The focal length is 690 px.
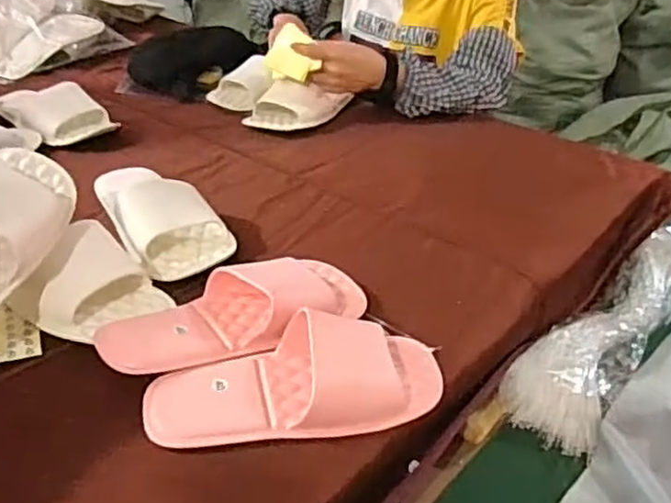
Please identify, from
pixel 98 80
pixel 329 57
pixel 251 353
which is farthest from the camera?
pixel 98 80

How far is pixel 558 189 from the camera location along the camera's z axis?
0.879 m

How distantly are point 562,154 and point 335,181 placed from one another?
327 millimetres

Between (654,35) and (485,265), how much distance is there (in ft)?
6.990

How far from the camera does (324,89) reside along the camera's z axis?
1.012 metres

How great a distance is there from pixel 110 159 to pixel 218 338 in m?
0.433

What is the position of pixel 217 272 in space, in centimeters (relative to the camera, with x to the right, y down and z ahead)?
(-10.9, 1.9, 62.8)

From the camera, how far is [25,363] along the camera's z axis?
56.6cm

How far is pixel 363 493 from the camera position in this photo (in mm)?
509

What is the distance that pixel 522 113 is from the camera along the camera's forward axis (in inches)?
94.49

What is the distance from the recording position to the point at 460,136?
39.28 inches

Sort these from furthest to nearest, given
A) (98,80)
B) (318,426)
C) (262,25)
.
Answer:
(262,25) → (98,80) → (318,426)

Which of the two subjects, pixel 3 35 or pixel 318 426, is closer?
pixel 318 426

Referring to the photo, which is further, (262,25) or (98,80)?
(262,25)

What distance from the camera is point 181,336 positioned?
0.581 meters

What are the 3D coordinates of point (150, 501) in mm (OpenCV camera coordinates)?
(-124, 169, 462)

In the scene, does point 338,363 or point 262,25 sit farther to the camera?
point 262,25

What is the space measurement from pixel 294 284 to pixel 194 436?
0.524ft

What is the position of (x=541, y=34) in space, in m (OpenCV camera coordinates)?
(0.739, -0.780, 2.480)

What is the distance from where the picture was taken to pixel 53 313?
23.24 inches

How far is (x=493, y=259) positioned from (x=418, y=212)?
114mm

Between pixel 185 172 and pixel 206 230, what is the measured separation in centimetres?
17.4

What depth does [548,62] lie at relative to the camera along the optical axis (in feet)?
8.170
